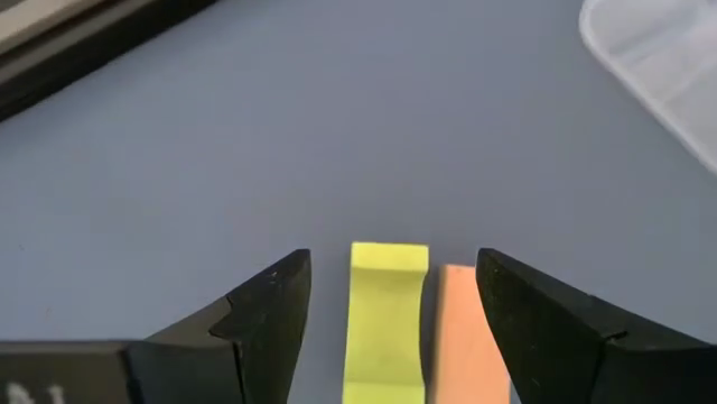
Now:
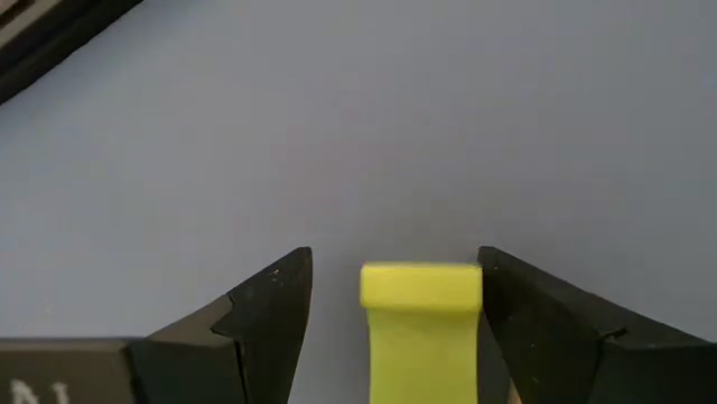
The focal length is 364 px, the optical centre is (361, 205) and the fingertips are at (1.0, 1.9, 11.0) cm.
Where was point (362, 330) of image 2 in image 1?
[346, 284]
